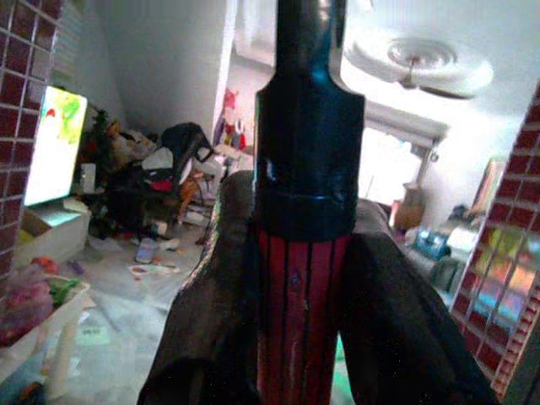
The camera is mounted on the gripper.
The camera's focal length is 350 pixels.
From the lens, the spot at pixel (328, 276) is about 7.3 cm away.
The distance between the lens and the spot at pixel (483, 277) is 66.3 cm.
The spot at pixel (494, 254) sits 65.4 cm from the camera.
Measured in 3D, the distance from the spot at pixel (312, 184) to the spot at pixel (494, 254) is 72.8 cm.
The spot at pixel (312, 184) is at a depth of 6.5 cm.
The spot at pixel (258, 251) sits 7.3 cm from the camera.
The depth at the spot at pixel (517, 148) is 68.3 cm.
The straight-line distance between the spot at pixel (36, 345) and the spot at pixel (328, 276) is 108.9 cm.
